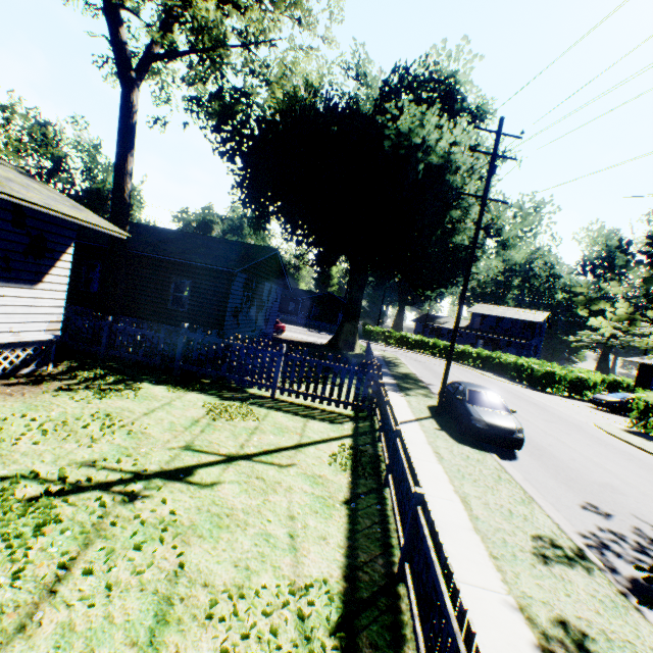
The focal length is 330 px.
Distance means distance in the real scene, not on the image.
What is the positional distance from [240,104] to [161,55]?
3.59m

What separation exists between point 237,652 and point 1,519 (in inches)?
138

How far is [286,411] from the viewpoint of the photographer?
34.4 ft

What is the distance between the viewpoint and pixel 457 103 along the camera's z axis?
28.5m

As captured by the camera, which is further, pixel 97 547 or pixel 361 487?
pixel 361 487

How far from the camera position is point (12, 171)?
369 inches

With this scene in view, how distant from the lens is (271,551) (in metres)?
4.57

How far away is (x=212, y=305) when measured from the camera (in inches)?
652

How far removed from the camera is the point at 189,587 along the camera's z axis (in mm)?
3785

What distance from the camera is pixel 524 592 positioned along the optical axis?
4594 mm

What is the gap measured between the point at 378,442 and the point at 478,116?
31.0 meters

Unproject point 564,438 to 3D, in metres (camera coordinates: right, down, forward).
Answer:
(10.31, 4.84, 14.13)

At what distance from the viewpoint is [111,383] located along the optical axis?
995 centimetres

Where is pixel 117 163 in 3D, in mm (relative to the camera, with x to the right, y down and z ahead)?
(-8657, -6752, 13547)

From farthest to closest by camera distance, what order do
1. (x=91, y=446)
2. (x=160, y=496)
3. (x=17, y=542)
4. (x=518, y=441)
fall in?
1. (x=518, y=441)
2. (x=91, y=446)
3. (x=160, y=496)
4. (x=17, y=542)

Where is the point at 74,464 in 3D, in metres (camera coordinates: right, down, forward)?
(-4.34, 2.38, 5.63)

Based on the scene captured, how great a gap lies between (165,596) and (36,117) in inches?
4134

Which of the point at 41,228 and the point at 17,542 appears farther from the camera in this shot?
the point at 41,228

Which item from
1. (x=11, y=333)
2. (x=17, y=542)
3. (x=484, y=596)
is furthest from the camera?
(x=11, y=333)

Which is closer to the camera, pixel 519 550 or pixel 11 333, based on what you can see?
pixel 519 550

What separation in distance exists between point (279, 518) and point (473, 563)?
3.07 meters

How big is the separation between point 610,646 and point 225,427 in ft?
25.0

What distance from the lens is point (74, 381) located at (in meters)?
9.52
